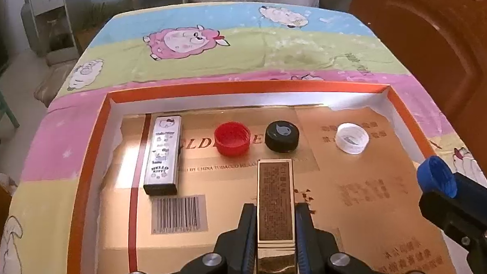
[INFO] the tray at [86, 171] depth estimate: 14.9 centimeters
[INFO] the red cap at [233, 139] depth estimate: 20.9 centimeters
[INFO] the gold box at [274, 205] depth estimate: 11.6 centimeters
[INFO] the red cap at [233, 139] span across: 3.0 centimeters
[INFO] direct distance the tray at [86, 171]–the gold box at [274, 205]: 14.6 centimeters
